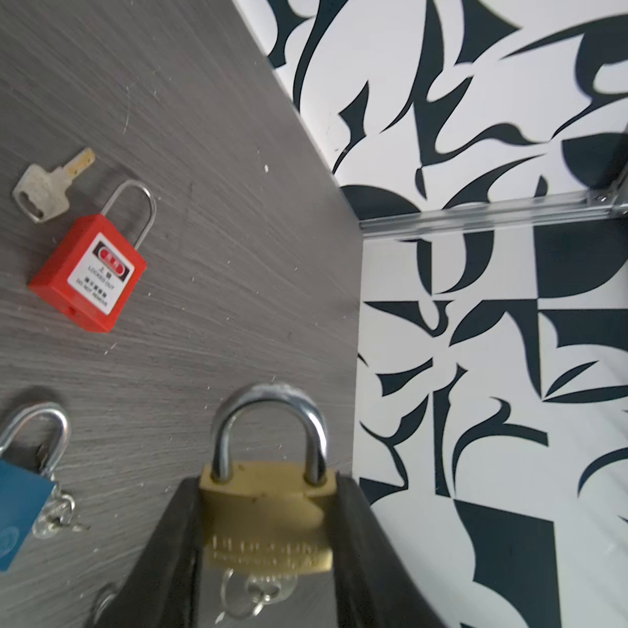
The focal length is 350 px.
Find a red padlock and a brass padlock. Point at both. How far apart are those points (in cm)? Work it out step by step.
Red padlock: pixel (86, 280), depth ≈ 17.5 cm
Brass padlock: pixel (267, 502), depth ≈ 8.5 cm
Gap in the image plane ≈ 10.5 cm
Depth gap = 17.5 - 8.5 = 9.0 cm
Straight-line distance = √(gap in the image plane² + depth gap²) = √(10.5² + 9.0²) = 13.8 cm
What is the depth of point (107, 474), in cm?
20.4
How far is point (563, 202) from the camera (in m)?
0.61
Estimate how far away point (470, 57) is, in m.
0.41
